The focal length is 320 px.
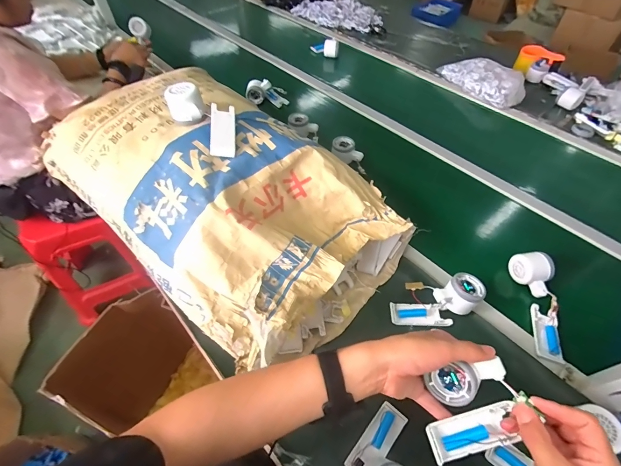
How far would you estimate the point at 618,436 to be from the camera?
0.426 metres

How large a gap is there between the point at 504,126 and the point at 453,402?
1032 millimetres

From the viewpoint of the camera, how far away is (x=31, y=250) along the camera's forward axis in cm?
119.3

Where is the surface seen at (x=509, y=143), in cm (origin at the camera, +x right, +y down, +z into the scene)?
(67.2, -30.4, 107.9)

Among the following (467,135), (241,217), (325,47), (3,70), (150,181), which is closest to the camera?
(241,217)

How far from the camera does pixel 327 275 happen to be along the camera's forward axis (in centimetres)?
48.4

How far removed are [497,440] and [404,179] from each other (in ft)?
2.402

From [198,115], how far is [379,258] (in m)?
0.421

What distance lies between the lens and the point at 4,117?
91.8cm

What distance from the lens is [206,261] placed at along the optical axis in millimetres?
456

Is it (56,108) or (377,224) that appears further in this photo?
(56,108)

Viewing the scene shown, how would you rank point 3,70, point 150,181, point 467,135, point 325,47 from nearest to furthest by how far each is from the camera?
point 150,181, point 3,70, point 467,135, point 325,47

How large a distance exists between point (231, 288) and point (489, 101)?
106.2cm

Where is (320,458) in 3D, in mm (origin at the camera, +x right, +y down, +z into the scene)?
(14, 319, 450)

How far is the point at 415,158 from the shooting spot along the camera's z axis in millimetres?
941

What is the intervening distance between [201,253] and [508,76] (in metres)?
1.167

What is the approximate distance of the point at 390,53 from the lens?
1345 millimetres

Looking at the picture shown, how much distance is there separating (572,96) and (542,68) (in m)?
0.193

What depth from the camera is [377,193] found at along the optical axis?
600 mm

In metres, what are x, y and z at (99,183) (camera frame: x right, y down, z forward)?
(-0.389, -0.091, 0.587)

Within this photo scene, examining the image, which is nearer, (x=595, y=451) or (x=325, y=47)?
(x=595, y=451)

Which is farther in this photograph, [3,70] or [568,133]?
[568,133]

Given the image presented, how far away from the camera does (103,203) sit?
23.58 inches
